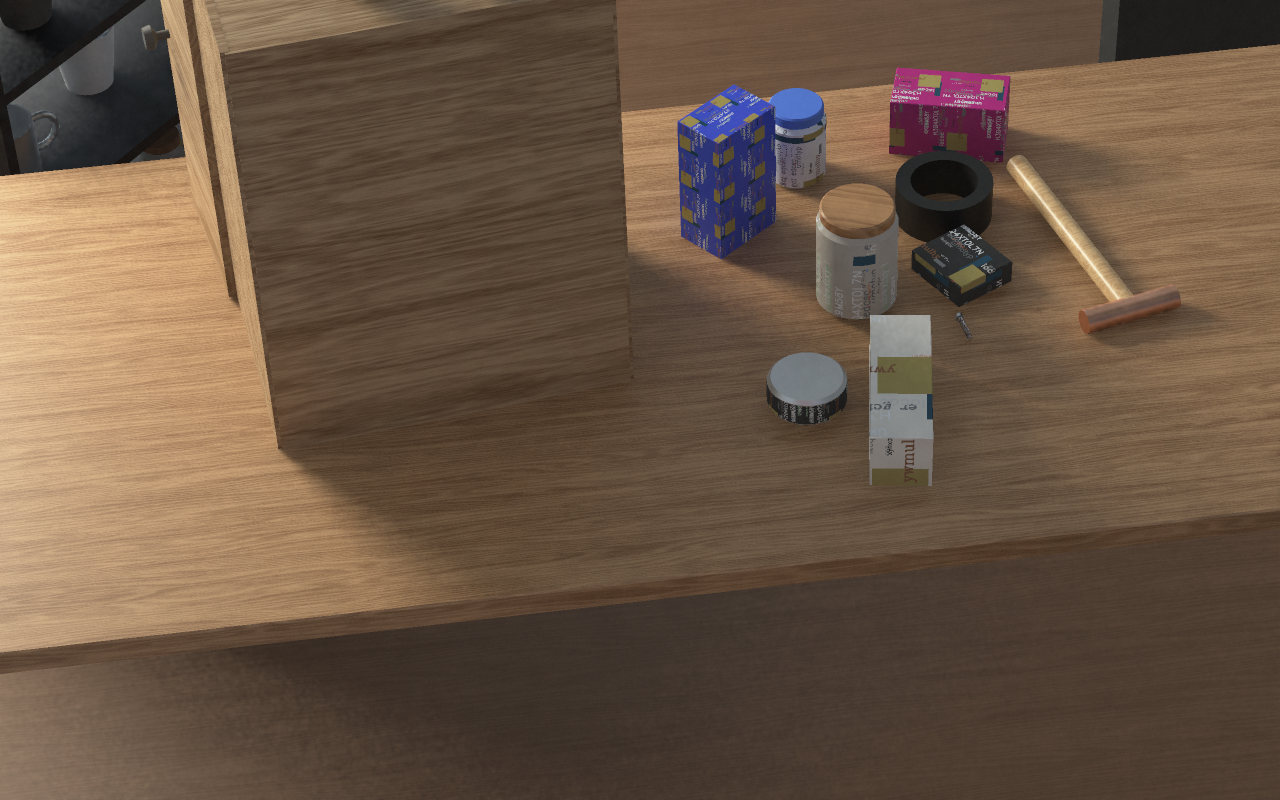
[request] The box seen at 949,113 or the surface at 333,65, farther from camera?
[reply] the box seen at 949,113
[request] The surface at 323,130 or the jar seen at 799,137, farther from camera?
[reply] the jar seen at 799,137
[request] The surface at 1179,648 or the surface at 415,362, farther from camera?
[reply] the surface at 1179,648
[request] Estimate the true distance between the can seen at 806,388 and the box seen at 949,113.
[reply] around 1.5 feet
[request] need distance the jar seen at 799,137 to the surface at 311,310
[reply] around 2.2 feet
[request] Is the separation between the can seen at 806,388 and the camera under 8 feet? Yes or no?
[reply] no
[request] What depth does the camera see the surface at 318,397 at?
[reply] around 11.1 feet
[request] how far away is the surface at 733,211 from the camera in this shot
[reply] around 11.8 feet
